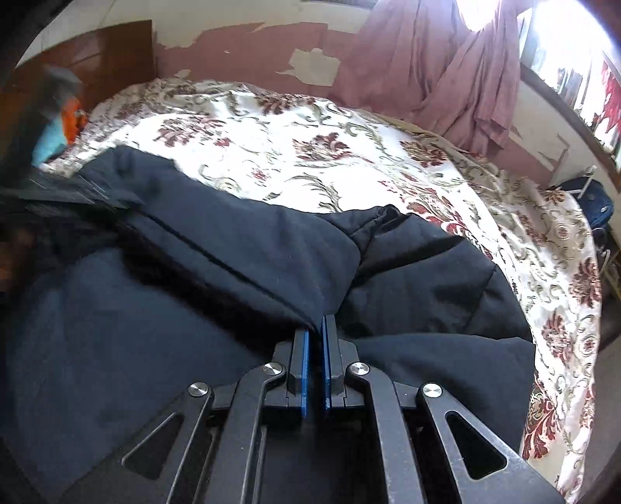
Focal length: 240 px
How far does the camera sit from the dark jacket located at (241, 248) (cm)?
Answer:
12.8
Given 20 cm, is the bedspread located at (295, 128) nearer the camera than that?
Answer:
No.
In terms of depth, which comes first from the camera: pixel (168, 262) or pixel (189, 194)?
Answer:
pixel (168, 262)
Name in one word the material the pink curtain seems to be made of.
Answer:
Fabric
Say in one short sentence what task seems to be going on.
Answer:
A dark garment is being handled on a bed, perhaps to fold it.
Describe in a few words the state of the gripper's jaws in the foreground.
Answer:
Nearly closed
